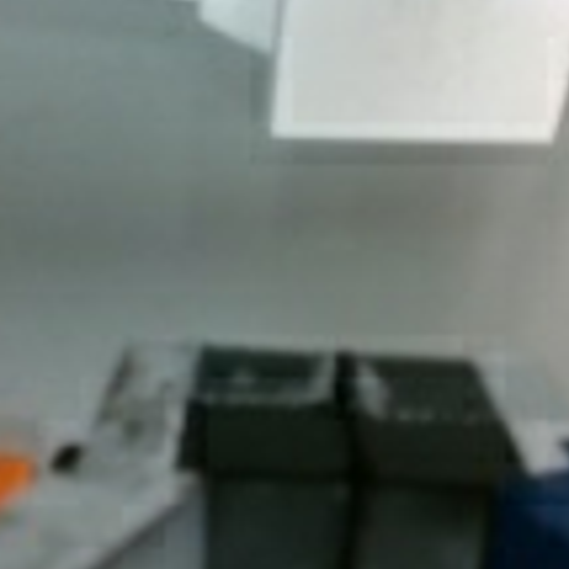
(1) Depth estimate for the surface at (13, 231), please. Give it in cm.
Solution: 14.7 centimetres
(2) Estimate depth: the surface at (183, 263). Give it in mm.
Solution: 151 millimetres
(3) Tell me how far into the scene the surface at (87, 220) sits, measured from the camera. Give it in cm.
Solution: 14.7 centimetres
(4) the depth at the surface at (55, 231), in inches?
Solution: 5.8 inches
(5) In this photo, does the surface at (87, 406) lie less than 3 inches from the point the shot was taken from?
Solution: No
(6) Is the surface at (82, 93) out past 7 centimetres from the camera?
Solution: Yes
